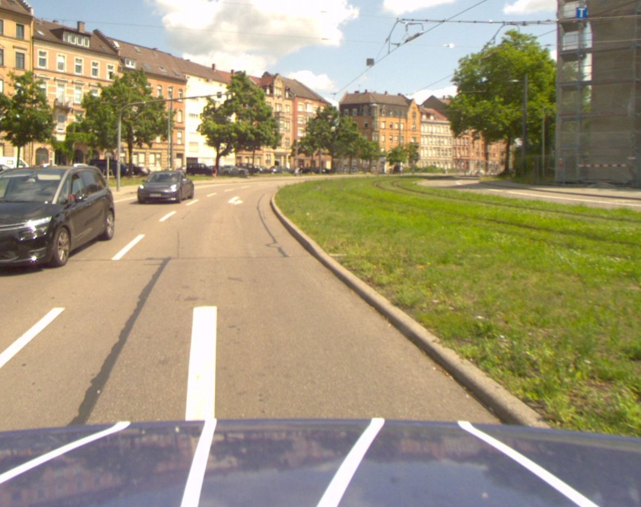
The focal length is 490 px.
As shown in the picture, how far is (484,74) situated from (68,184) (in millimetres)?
64451

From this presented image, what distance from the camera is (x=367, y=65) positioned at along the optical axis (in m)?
20.2

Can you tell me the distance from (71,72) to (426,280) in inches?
2364

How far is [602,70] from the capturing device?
34.3m

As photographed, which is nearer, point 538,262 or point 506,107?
point 538,262

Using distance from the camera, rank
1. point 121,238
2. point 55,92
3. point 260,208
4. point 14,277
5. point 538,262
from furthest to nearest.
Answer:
point 55,92 > point 260,208 > point 121,238 > point 538,262 > point 14,277

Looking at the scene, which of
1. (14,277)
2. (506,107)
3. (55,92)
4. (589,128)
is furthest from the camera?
(506,107)

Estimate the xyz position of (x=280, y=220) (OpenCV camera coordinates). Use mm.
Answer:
(-1257, -931, 14219)

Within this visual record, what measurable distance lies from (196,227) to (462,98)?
5352 centimetres

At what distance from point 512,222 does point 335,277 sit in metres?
8.14

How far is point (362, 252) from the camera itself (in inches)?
359

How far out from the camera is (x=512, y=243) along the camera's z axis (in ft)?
33.4

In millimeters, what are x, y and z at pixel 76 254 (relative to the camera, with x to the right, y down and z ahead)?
(-4242, 65, 7942)

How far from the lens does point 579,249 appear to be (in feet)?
33.9

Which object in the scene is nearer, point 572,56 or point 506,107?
point 572,56

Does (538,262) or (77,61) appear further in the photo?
(77,61)

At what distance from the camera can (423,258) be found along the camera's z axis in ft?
28.7

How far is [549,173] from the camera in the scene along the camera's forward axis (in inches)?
1730

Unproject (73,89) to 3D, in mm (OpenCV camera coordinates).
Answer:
(-30394, -19641, 53772)

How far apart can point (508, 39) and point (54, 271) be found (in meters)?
65.8

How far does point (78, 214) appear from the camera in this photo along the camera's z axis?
796 cm

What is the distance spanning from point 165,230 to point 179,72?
67.9 metres

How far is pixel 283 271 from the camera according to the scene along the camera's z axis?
8024mm
